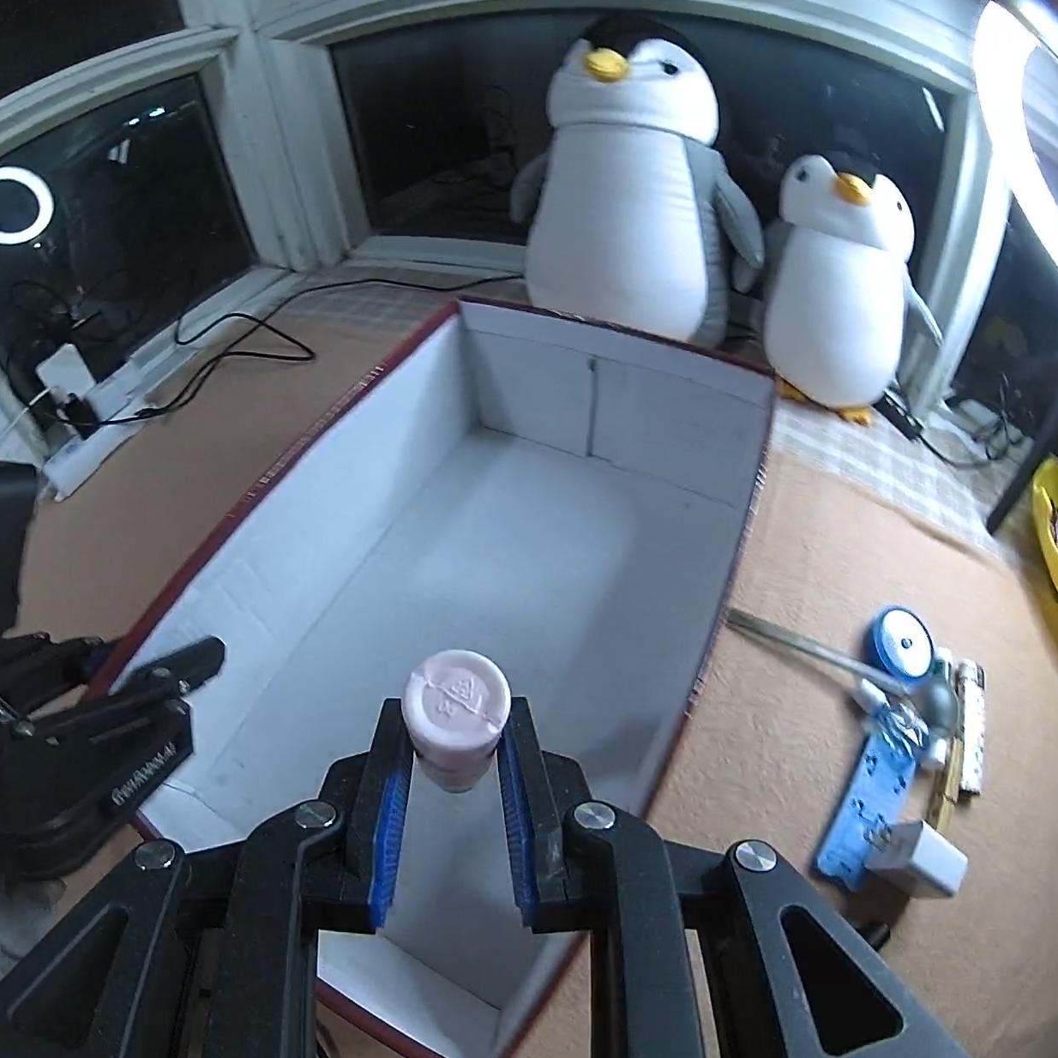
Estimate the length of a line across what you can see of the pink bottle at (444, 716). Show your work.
True size ~ 2.1 cm
Edge pixels: (402, 703), (501, 735)
Size in pixels = sqrt((501 - 402)**2 + (735 - 703)**2) = 104 px
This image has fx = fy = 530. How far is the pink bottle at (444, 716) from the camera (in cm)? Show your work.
Distance from the camera = focal length * true size / size in pixels = 530 * 2.1 / 104 = 10.7 cm
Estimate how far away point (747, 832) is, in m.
0.20
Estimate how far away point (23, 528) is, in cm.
9.1
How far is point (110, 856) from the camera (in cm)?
21.5
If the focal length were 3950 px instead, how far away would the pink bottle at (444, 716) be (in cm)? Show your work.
Distance from the camera = focal length * true size / size in pixels = 3950 * 2.1 / 104 = 79.8 cm
